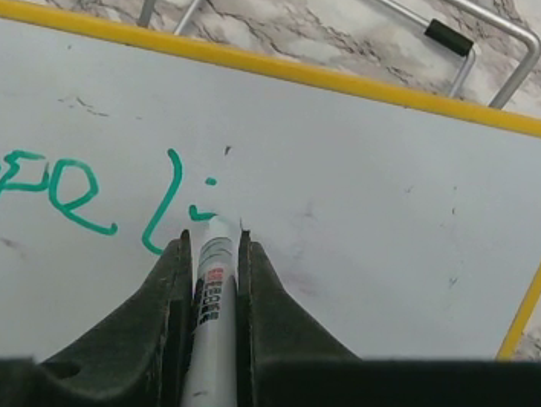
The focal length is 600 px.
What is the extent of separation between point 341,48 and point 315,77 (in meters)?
0.156

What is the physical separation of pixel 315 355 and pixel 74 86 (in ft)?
0.433

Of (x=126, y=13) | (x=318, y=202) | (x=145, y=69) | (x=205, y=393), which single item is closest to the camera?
(x=205, y=393)

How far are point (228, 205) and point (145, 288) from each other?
90mm

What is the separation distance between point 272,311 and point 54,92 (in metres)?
0.117

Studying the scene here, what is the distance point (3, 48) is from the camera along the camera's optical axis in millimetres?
175

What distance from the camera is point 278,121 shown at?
0.194 meters

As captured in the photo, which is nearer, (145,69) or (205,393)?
(205,393)

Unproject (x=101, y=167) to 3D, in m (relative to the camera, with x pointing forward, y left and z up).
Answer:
(0.194, 0.055, 0.012)

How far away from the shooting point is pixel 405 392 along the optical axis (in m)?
0.034

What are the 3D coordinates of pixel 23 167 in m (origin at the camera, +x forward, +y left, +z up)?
(0.191, 0.080, 0.012)

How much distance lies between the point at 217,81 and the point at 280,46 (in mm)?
154

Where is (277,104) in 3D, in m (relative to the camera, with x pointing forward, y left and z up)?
(0.192, -0.002, 0.032)

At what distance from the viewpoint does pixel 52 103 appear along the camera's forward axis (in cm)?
18.4

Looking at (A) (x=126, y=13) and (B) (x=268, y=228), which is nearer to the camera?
(B) (x=268, y=228)

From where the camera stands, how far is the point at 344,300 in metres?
0.224

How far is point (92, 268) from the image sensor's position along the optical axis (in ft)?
0.689

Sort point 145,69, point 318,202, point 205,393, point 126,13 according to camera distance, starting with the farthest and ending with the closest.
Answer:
1. point 126,13
2. point 318,202
3. point 145,69
4. point 205,393

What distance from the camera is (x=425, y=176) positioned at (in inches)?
8.22

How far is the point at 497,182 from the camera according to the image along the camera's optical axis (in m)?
0.214

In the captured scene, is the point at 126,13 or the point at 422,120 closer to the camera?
the point at 422,120

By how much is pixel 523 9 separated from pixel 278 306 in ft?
1.040

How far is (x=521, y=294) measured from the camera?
0.771 ft
